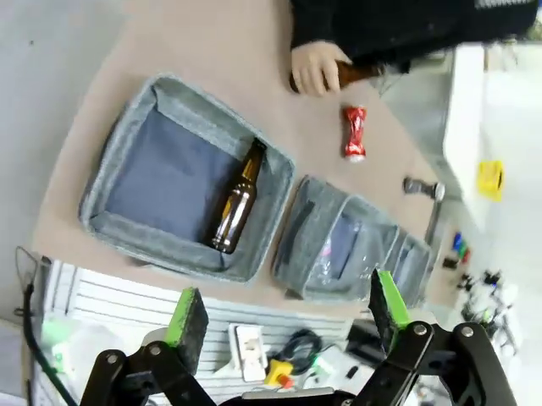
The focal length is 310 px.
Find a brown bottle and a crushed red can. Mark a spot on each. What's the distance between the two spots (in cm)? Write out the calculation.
Brown bottle: at (229, 223), depth ~ 47.1 cm
Crushed red can: at (356, 114), depth ~ 64.7 cm
Gap across the image ~ 34.6 cm
Depth gap = 64.7 - 47.1 = 17.6 cm
Total distance = sqrt(gap across the image**2 + depth gap**2) = sqrt(34.6**2 + 17.6**2) = 38.8 cm
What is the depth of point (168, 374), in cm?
8.5
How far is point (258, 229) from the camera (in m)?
0.52
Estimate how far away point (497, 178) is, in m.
1.85
